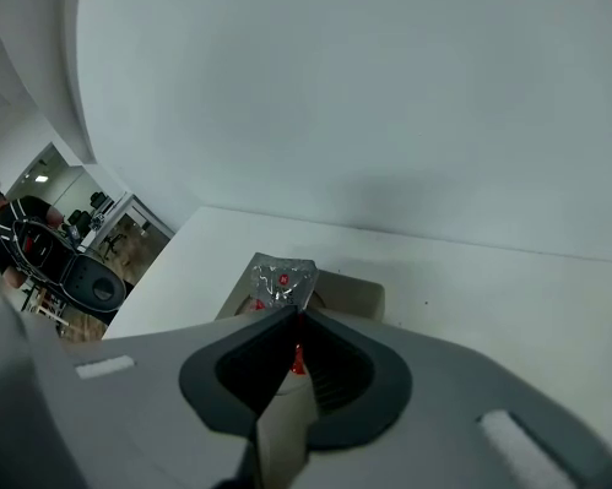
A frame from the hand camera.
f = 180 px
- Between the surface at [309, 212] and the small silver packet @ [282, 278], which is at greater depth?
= surface at [309, 212]
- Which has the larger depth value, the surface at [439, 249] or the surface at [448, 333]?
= surface at [439, 249]
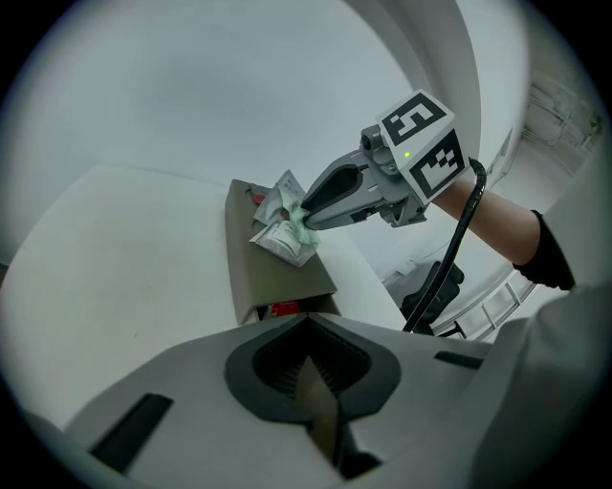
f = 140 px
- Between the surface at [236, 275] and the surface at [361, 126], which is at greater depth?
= surface at [361, 126]
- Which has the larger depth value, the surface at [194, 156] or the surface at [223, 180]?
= surface at [223, 180]
